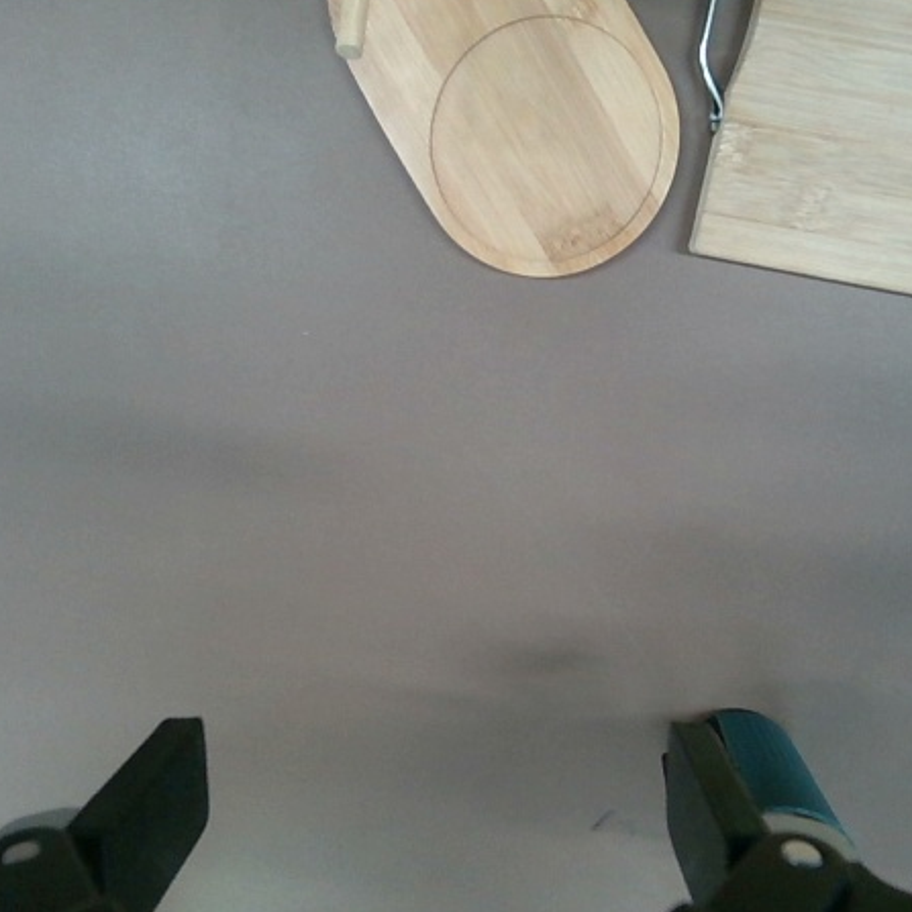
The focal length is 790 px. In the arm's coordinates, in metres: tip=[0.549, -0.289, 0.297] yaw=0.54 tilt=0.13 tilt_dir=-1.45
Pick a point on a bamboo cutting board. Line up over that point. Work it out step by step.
Bamboo cutting board: pixel (517, 90)
Spot straight below the gripper: (497, 465)
Gap right in the image ≈ 0.013 m
Gap up in the image ≈ 0.199 m
Image right, in the arm's axes = (cos(yaw), sin(yaw)) = (cos(0.54), sin(0.54)) = (0.858, 0.514)
Image up, in the arm's axes = (-sin(yaw), cos(yaw)) = (-0.514, 0.858)
Move = gap right × image right + gap up × image up = 0.013 × (0.858, 0.514) + 0.199 × (-0.514, 0.858) = (-0.091, 0.177) m
Target = tip + move = (0.549, -0.289) + (-0.091, 0.177) = (0.458, -0.112) m
Length of the move = √((-0.091)² + 0.177²) = 0.199 m
Already lined up (within 0.02 m)? 0.199 ≥ 0.02, so no
